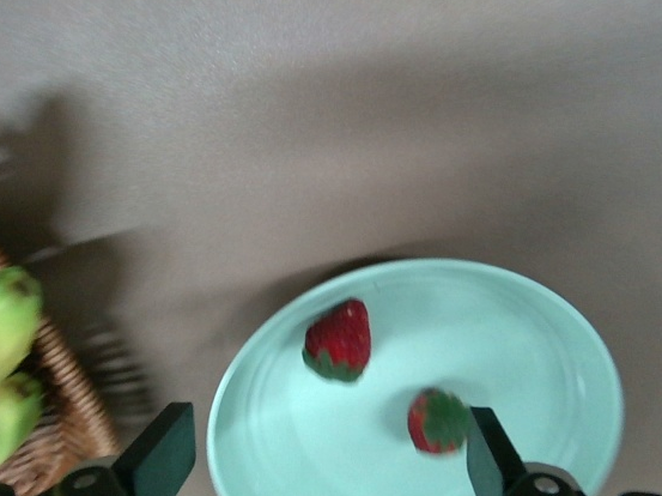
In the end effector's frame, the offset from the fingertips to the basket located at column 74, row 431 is 4.9 inches to the left, 1.0 inches down and 2.0 inches forward.
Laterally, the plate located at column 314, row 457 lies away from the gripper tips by 0.6 inches to the left.
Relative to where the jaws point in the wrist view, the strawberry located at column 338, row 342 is 0.9 inches up.
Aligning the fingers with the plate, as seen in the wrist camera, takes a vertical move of 2.1 inches down.
